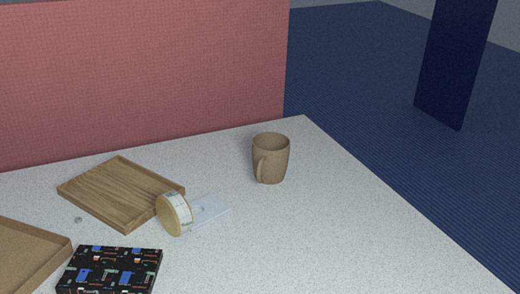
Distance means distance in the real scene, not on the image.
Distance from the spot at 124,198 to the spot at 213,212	20 centimeters
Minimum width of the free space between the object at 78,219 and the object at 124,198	2 centimeters
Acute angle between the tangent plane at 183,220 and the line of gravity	15 deg
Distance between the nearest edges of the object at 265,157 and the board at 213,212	9 centimeters
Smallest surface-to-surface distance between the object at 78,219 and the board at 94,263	8 centimeters
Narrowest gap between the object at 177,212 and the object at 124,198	2 centimeters
